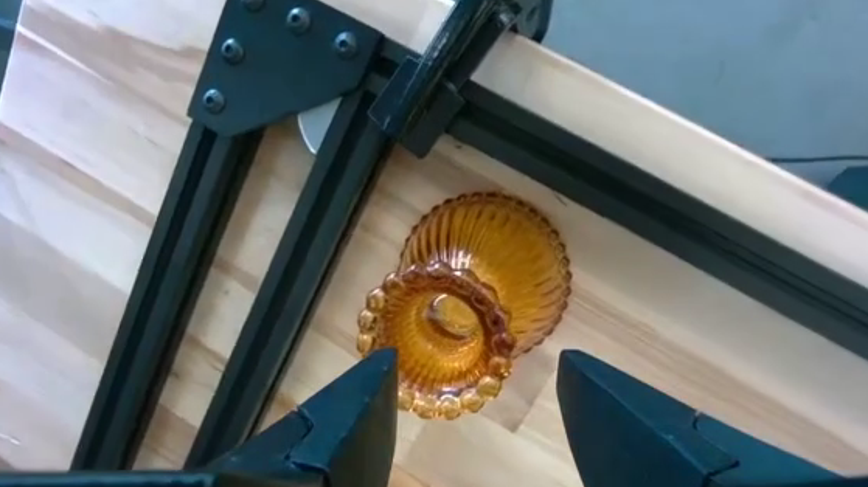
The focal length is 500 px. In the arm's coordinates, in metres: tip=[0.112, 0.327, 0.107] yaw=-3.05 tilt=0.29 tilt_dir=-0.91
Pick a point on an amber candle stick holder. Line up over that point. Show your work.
Amber candle stick holder: at (468, 301)
Where the gripper would land: (484, 356)
Gap right in the image ≈ -0.004 m
Gap up in the image ≈ 0.012 m
Image right, in the arm's axes = (cos(yaw), sin(yaw)) = (cos(-3.05), sin(-3.05)) = (-0.996, -0.091)
Image up, in the arm's axes = (-sin(yaw), cos(yaw)) = (0.091, -0.996)
Move = gap right × image right + gap up × image up = -0.004 × (-0.996, -0.091) + 0.012 × (0.091, -0.996) = (0.005, -0.012) m
Goal = tip + move = (0.112, 0.327) + (0.005, -0.012) = (0.117, 0.315) m
Length of the move = √(0.005² + (-0.012)²) = 0.013 m
Lined up already (within 0.02 m)? 0.013 < 0.02, so yes
